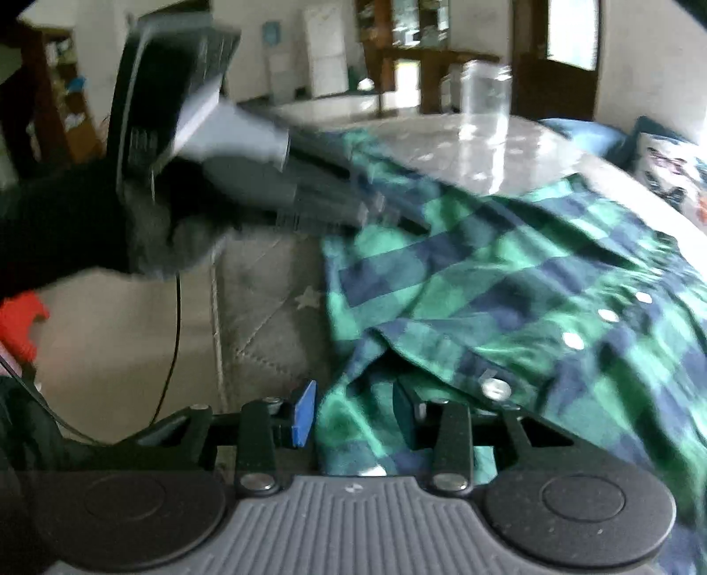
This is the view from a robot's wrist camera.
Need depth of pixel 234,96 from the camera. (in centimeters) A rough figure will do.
Roughly 387 cm

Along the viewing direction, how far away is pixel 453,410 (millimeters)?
Roughly 87 mm

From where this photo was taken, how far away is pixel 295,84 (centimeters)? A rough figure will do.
Roughly 389 cm

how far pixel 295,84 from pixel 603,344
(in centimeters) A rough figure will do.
Roughly 502 cm

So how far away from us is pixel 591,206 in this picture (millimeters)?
Roughly 328 mm

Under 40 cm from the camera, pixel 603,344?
Yes

